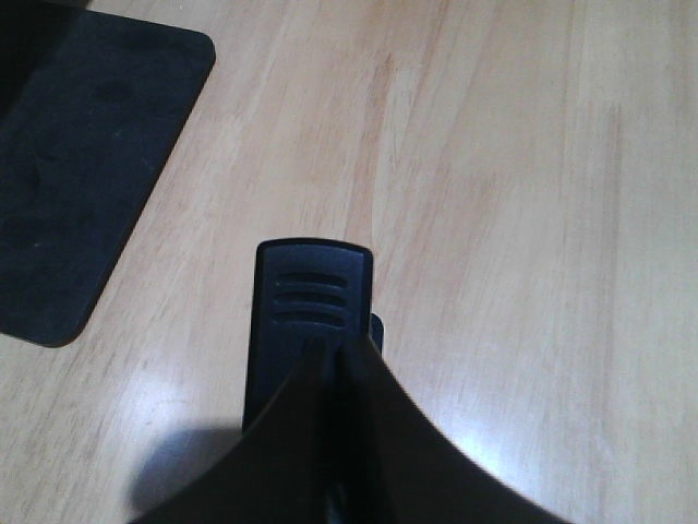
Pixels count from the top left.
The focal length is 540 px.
**Question:** Tell me by how much the surface at (414, 45) is farther from the camera than the surface at (682, 413). A rough figure will do. Don't use digits.
**Answer:** Nine centimetres

**Question:** Tell me by how much the surface at (250, 43) is farther from the camera than the surface at (464, 194). A rough figure will do. Don't use digits.
**Answer:** Six centimetres

**Question:** How far is the surface at (500, 374) from me, looking through this camera? A rough figure will do. Don't use digits.
**Answer:** Twenty-two centimetres

**Question:** What's the camera's distance to the surface at (375, 247)? A rough figure will do. Don't use digits.
**Answer:** Twenty-four centimetres

**Question:** How far away does the surface at (57, 421) sit from the point where this was shot? A rough figure will do. Don't use digits.
**Answer:** Twenty-three centimetres

